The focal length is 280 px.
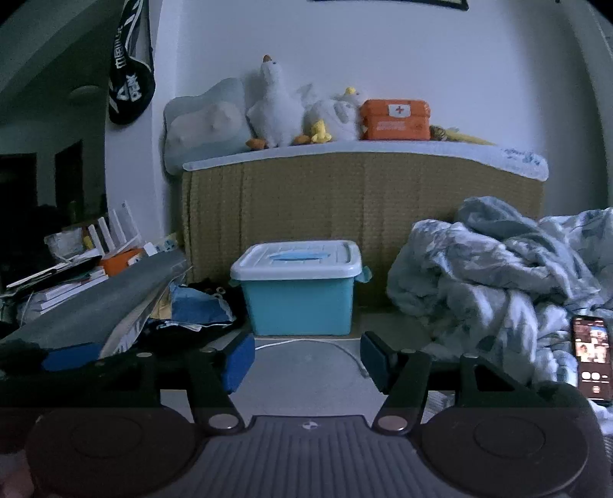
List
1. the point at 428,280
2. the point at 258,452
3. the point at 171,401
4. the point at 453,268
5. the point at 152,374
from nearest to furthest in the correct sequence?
the point at 258,452
the point at 152,374
the point at 171,401
the point at 453,268
the point at 428,280

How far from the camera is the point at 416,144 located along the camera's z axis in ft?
2.24

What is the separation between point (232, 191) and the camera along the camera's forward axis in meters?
0.76

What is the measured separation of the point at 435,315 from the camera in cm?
54.1

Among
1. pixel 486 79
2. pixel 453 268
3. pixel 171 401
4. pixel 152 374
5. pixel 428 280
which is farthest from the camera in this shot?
pixel 486 79

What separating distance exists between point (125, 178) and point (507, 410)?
1.07m

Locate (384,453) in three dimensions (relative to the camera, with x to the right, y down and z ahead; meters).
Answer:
(0.015, 0.035, 0.045)

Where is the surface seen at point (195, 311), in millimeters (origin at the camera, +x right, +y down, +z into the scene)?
(-256, 92, 625)

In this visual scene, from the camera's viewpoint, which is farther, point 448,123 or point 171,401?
point 448,123

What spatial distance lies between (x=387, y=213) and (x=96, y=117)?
10.211ft

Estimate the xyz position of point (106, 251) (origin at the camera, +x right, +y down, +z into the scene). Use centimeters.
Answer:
(-72.1, -7.2, 84.7)

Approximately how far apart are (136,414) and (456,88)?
1099mm

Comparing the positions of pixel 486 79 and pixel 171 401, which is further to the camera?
pixel 486 79

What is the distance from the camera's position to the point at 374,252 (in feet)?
2.43

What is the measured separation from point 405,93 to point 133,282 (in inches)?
37.83

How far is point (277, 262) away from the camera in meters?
0.58

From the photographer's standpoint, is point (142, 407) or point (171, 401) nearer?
point (142, 407)

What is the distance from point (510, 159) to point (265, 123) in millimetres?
750

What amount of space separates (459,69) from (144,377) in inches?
44.83

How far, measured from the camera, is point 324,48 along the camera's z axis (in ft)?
2.44

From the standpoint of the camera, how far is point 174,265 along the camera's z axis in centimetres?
73.6

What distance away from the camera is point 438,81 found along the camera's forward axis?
0.73 meters

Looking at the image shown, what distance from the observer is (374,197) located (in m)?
0.72
